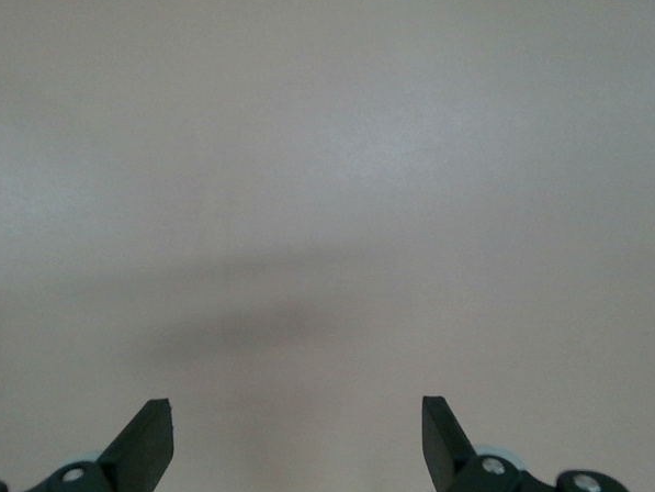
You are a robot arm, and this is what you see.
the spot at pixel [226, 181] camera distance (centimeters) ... 60.8
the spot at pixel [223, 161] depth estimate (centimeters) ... 60.5
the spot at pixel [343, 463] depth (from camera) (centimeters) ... 65.9
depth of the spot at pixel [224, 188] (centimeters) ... 60.9
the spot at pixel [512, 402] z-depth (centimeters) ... 64.0
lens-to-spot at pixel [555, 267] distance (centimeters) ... 61.3
